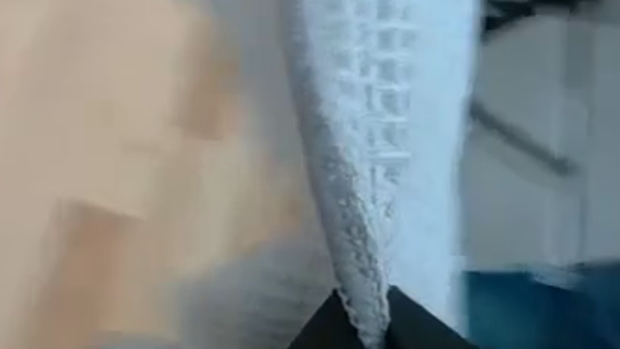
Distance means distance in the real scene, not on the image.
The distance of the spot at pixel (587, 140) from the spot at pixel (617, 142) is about 0.115 metres.
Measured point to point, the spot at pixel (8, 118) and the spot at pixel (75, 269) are 0.101 metres apart.
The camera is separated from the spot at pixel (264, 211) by 0.468 metres.
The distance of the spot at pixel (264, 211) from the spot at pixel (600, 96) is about 2.094 metres.
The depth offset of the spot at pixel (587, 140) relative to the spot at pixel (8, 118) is 1.785 metres.
